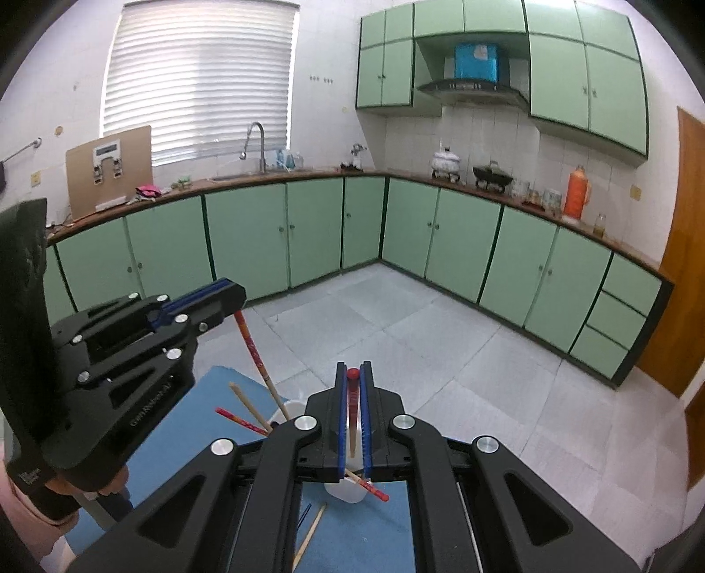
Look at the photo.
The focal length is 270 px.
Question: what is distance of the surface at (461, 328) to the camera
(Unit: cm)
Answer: 156.8 cm

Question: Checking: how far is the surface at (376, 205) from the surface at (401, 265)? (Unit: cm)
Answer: 51.6 cm

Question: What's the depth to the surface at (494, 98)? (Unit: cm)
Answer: 126.7 cm

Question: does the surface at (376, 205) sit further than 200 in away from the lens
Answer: no

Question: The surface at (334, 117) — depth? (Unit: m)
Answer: 1.936 m

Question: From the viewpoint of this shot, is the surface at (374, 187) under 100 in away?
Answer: yes

